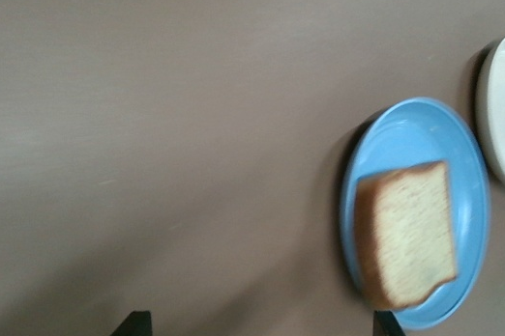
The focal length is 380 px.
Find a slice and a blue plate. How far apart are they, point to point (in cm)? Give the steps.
Slice: at (401, 215), depth ≈ 29.5 cm
Blue plate: at (421, 129), depth ≈ 35.6 cm
Gap in the image plane ≈ 8.4 cm
Depth gap = 35.6 − 29.5 = 6.1 cm
Total distance = √(gap in the image plane² + depth gap²) = √(8.4² + 6.1²) = 10.4 cm
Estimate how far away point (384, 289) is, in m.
0.269
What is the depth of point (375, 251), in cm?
26.2
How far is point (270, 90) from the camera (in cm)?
27.1
